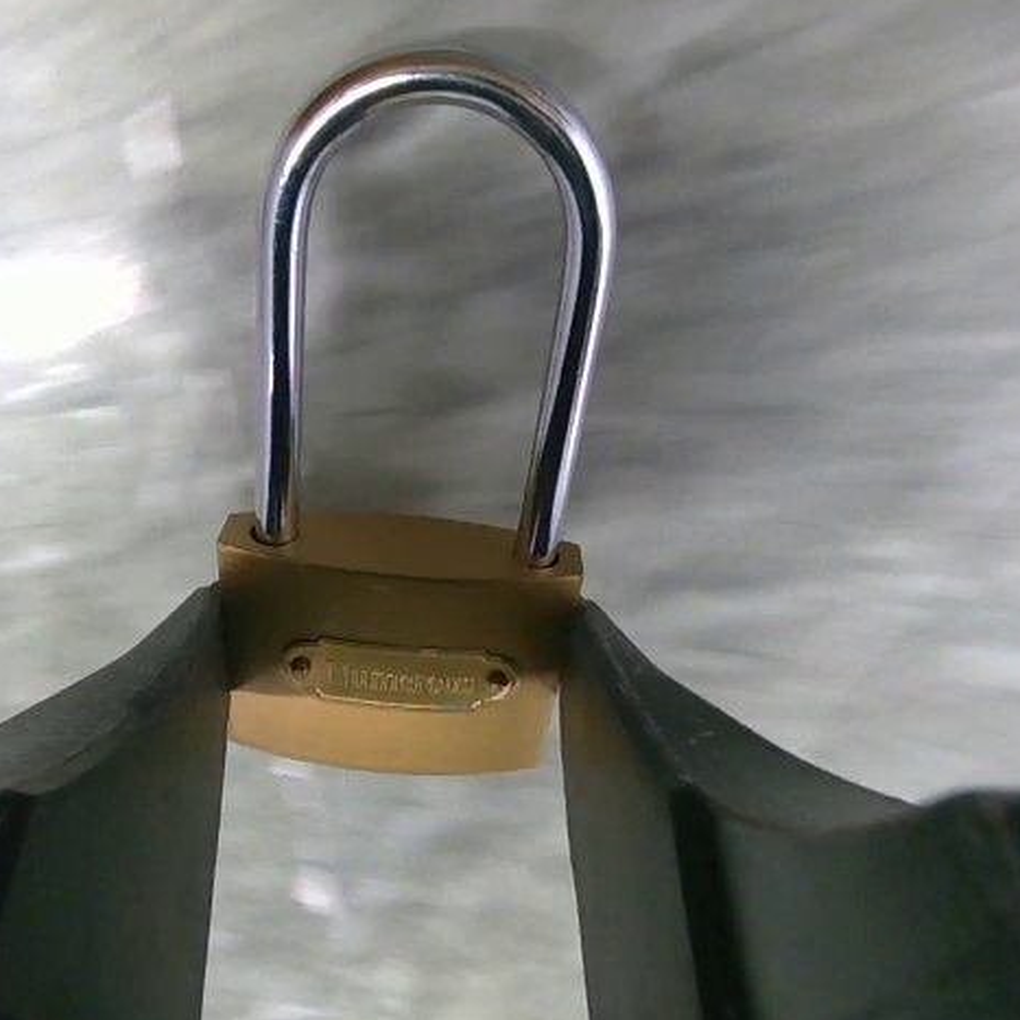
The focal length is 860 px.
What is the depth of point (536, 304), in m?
0.14
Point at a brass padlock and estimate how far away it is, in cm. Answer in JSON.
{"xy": [396, 643], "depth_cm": 13.7}
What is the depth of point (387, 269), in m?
0.13
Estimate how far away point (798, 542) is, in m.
0.18
